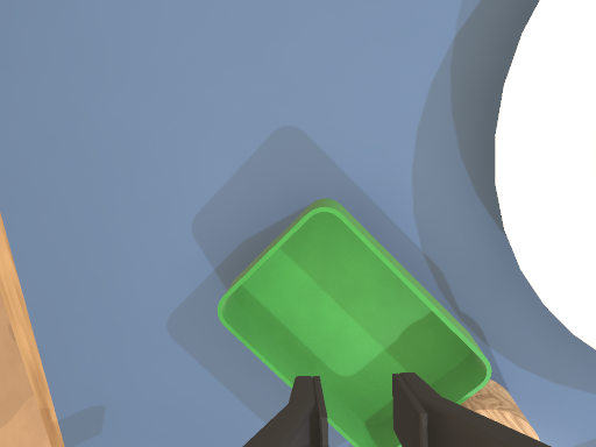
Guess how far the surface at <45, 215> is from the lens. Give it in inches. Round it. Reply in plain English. From the lens, the surface at <45, 215> is about 9 in away.
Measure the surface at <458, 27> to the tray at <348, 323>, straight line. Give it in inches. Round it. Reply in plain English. From the surface at <458, 27> to the tray at <348, 323> it is 7 in.
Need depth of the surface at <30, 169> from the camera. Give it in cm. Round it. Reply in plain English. The depth of the surface at <30, 169> is 24 cm.
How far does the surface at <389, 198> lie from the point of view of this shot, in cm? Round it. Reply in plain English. From where the picture was taken, the surface at <389, 198> is about 22 cm away.
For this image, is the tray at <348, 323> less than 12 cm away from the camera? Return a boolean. false
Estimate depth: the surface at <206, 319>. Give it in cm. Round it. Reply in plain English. The surface at <206, 319> is at a depth of 25 cm.
